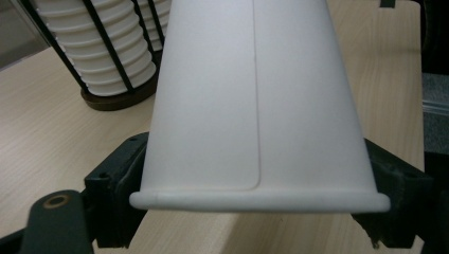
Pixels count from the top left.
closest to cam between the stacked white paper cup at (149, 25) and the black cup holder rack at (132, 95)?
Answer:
the black cup holder rack
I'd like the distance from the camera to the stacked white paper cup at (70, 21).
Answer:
20.8 cm
